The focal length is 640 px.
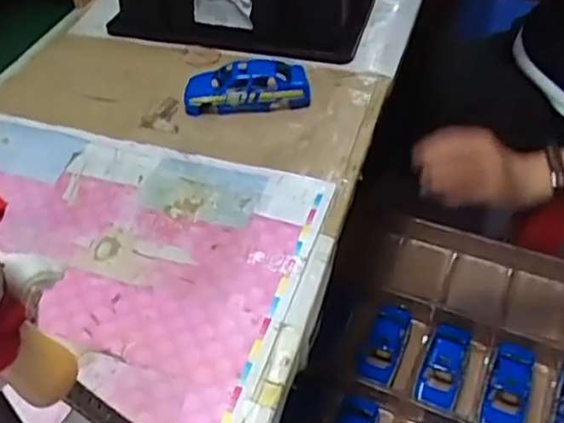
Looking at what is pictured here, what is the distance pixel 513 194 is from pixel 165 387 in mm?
462

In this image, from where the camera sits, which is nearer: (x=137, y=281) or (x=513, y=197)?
(x=137, y=281)

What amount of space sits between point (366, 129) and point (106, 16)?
14.33 inches

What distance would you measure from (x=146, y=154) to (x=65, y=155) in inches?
3.20

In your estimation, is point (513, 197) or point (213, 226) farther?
point (513, 197)

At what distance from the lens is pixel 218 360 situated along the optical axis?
18.04 inches

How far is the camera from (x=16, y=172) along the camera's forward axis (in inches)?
24.37

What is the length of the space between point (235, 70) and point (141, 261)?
242 mm

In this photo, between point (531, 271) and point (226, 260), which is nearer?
point (226, 260)

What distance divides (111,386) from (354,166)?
30.3 cm

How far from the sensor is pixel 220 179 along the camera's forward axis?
1.955ft

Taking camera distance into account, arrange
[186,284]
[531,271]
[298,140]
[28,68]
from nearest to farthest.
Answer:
1. [186,284]
2. [298,140]
3. [28,68]
4. [531,271]

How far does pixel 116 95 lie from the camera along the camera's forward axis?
0.70 metres

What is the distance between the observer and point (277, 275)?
0.51 m

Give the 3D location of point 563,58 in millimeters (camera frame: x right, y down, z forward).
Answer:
(451, -247, 1057)

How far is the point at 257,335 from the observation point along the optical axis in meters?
0.48

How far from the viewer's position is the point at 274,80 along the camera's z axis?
0.66 m

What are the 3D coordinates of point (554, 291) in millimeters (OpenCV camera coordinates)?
(422, 124, 1042)

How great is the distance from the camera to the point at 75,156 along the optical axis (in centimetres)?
61.7

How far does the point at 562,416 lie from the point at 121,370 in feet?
2.11

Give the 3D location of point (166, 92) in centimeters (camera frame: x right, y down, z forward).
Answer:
(-13.0, -13.4, 71.0)

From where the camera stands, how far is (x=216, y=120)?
2.156 feet

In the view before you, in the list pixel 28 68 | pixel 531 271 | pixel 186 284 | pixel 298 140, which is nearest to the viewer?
pixel 186 284
